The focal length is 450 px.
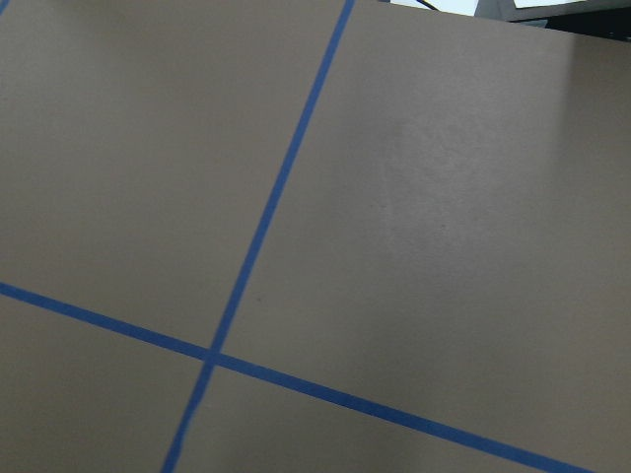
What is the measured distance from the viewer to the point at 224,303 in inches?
15.37

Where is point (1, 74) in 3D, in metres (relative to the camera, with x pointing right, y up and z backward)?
(-0.333, 0.170, -0.480)

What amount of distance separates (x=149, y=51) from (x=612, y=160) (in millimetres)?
468

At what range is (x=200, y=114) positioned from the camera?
451mm

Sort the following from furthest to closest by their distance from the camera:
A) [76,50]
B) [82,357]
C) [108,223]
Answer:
[76,50] → [108,223] → [82,357]

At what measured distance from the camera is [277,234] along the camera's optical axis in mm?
407

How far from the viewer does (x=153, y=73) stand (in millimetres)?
470

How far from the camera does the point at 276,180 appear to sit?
424 mm

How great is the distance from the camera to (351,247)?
400mm

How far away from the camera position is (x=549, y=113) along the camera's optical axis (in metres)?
0.43

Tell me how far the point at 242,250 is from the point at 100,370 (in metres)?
0.15

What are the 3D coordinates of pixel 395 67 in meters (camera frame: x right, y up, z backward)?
(0.080, 0.168, -0.457)

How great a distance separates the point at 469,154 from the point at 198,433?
0.34 metres

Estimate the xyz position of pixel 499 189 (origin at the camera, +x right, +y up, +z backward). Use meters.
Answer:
(0.166, 0.041, -0.410)

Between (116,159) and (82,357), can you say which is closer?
(82,357)

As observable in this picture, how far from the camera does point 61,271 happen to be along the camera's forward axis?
1.335 feet

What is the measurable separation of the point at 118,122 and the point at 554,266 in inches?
16.83

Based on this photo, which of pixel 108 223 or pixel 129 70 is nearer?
pixel 108 223

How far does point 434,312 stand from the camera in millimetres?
379

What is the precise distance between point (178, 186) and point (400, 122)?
21.9 cm

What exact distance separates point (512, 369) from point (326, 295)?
0.16 m

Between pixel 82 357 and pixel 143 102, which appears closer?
pixel 82 357

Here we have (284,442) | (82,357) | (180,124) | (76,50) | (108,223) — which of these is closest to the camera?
(284,442)
